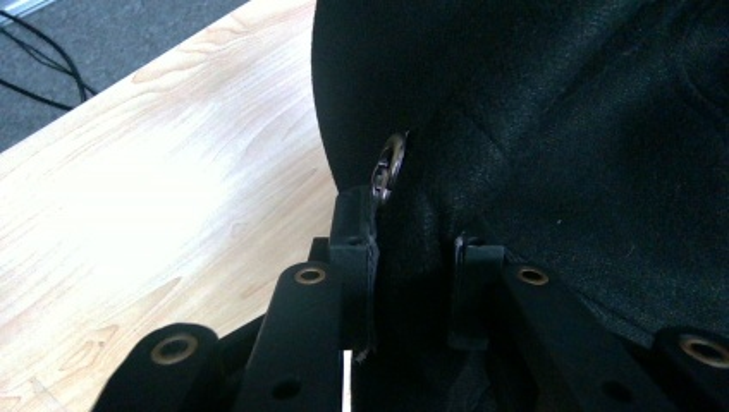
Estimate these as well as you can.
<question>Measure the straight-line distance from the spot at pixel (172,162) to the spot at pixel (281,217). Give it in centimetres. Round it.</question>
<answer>About 12 cm.</answer>
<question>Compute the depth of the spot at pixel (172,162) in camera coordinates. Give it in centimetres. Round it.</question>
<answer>About 38 cm.</answer>
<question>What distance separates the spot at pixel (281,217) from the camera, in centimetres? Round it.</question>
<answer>About 39 cm.</answer>
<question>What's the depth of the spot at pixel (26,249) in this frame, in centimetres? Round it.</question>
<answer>About 35 cm.</answer>
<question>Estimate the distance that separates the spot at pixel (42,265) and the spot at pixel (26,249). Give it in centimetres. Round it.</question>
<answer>About 2 cm.</answer>
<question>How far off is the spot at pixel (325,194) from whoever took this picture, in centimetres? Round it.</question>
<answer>About 40 cm.</answer>
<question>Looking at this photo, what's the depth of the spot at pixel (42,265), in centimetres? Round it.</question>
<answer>About 35 cm.</answer>
